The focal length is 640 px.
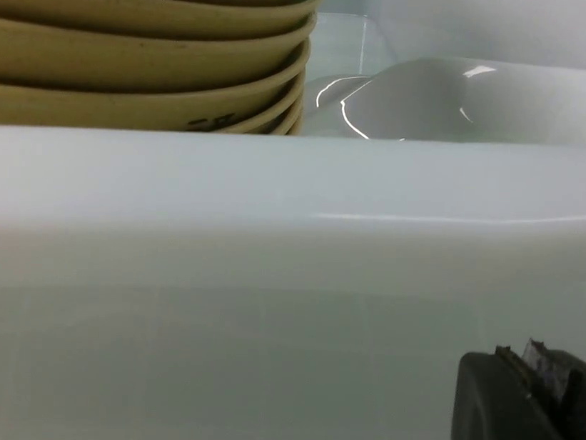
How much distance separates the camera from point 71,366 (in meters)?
0.156

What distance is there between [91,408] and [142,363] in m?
0.034

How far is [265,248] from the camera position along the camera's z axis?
119 mm

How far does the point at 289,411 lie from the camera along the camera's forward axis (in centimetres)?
19.3

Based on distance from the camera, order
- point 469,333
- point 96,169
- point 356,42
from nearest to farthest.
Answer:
1. point 96,169
2. point 469,333
3. point 356,42

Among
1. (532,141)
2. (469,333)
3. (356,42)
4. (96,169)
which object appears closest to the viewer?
(96,169)

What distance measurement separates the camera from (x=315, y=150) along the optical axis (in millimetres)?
126

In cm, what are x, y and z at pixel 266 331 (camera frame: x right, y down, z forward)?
(-0.6, 2.6, 14.8)

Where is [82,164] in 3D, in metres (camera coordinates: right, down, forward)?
(-0.038, -0.010, 0.115)

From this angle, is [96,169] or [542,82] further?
[542,82]

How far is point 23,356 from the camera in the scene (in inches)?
5.88

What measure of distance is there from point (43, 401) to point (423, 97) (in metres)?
0.215

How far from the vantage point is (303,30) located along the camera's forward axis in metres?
0.202

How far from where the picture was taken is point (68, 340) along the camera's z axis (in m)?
0.144

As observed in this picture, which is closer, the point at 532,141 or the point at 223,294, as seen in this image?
the point at 223,294

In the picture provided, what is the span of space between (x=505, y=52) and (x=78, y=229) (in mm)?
300

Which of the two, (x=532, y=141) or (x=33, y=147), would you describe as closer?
(x=33, y=147)

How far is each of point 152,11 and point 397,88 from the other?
17.4 centimetres

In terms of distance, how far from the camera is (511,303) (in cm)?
14.7

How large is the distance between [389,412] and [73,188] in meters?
0.129

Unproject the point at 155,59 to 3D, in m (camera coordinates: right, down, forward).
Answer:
(-0.034, -0.039, 0.159)

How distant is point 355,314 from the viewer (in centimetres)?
14.5

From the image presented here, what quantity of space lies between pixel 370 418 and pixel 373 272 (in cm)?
9.0
